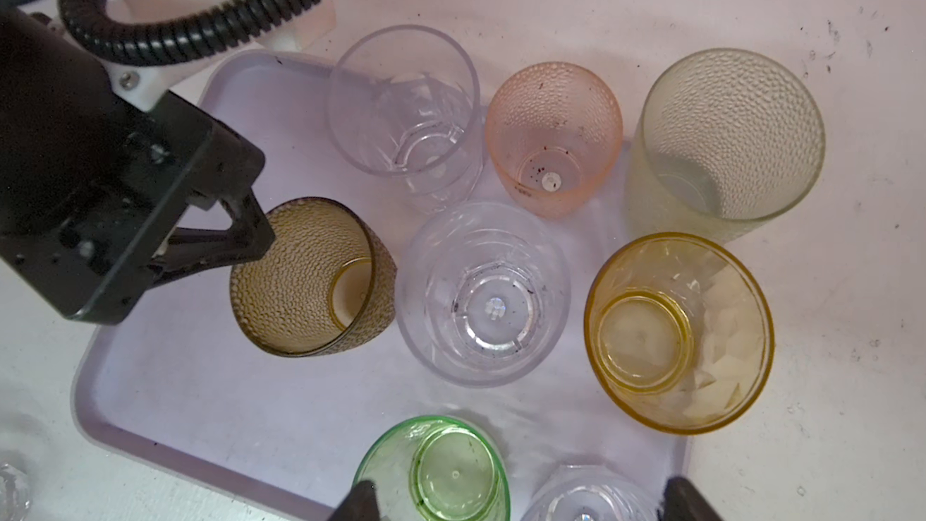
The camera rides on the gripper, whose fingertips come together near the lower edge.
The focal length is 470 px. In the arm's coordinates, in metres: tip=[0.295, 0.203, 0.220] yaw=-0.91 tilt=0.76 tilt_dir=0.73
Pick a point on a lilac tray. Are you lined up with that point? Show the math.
Lilac tray: pixel (246, 420)
Spot straight below the gripper: (531, 427)
Gap right in the image ≈ -0.180 m
Gap up in the image ≈ 0.005 m
Image right, in the arm's axes = (cos(yaw), sin(yaw)) = (cos(-0.91), sin(-0.91)) = (0.614, -0.790)
Image up, in the arm's axes = (-sin(yaw), cos(yaw)) = (0.790, 0.614)
Move = gap right * image right + gap up * image up = -0.180 * (0.614, -0.790) + 0.005 * (0.790, 0.614) = (-0.107, 0.145) m
New position = tip + move = (0.295, 0.203) + (-0.107, 0.145) = (0.188, 0.348) m
Length of the move = sqrt((-0.107)^2 + 0.145^2) = 0.180 m
Lined up (within 0.02 m)? 0.180 >= 0.02, so no
